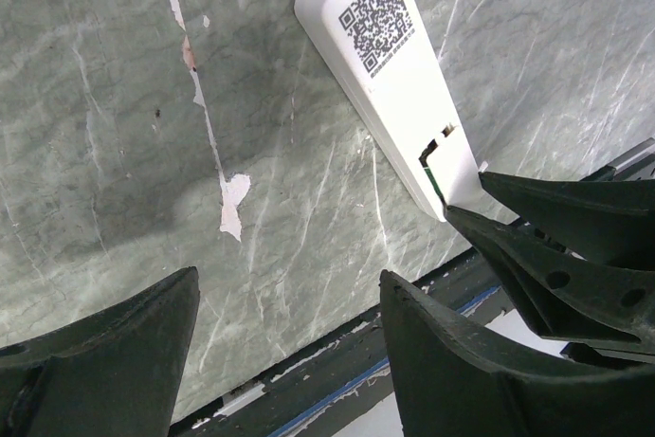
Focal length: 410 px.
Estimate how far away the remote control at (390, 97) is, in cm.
16.8
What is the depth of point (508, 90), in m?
0.242
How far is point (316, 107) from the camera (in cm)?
17.5
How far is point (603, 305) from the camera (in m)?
0.135
